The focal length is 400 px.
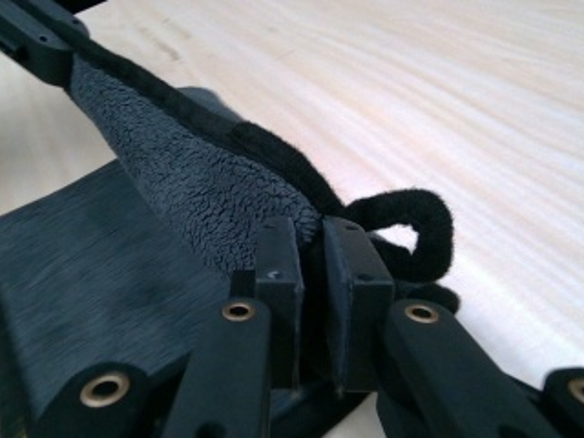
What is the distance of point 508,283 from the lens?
0.171 metres

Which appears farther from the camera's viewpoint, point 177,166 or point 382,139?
point 382,139

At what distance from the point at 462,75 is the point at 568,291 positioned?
15.8cm

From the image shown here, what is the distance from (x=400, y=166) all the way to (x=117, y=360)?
170 millimetres

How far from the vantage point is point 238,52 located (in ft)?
1.065

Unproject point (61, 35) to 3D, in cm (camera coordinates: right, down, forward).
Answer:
(-10.4, -8.2, 17.0)

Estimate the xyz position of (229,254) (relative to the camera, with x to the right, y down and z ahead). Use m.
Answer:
(-0.017, 0.009, 0.104)

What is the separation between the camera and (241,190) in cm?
10.8

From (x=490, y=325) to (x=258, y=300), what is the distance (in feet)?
0.411

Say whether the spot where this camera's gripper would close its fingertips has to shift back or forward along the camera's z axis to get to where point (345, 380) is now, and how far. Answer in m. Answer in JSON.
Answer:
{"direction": "back", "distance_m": 0.036}

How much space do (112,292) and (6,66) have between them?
330 mm

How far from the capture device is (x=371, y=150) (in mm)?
232

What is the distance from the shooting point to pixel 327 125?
9.88 inches

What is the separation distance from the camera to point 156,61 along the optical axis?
0.334 metres

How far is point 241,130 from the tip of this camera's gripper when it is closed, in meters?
0.040

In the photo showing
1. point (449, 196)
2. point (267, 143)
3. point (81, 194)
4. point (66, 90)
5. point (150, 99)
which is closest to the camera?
point (267, 143)

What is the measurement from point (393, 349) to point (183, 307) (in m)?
0.130

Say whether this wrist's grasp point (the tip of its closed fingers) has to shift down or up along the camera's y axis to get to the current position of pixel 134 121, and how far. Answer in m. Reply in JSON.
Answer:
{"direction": "up", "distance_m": 0.045}

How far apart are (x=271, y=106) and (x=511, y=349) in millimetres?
197

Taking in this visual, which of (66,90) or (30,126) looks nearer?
(66,90)

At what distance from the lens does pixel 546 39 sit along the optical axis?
0.280 m

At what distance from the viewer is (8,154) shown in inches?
10.89

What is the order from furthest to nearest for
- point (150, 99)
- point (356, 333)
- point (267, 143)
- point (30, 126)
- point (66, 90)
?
point (30, 126) > point (66, 90) > point (150, 99) > point (267, 143) > point (356, 333)

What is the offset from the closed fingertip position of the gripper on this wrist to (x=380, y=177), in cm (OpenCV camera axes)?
(4.6, -2.9, 10.5)

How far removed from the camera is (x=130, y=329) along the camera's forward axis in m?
0.172

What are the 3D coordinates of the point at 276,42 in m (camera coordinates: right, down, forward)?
(-0.013, -0.145, 0.325)

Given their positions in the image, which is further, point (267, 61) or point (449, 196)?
point (267, 61)
